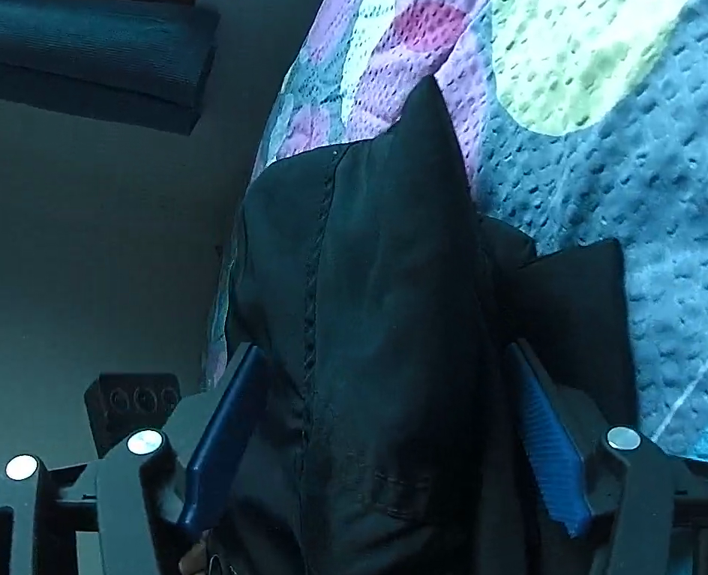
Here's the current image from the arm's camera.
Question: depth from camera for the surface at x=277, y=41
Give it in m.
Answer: 0.751 m

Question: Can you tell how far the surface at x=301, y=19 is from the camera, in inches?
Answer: 27.4 in

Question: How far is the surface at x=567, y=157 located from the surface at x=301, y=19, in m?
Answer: 0.726 m

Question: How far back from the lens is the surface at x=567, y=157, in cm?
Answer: 12.7 cm

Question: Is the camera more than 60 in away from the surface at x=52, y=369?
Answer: nope

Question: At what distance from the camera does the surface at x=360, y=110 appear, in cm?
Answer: 30.3 cm

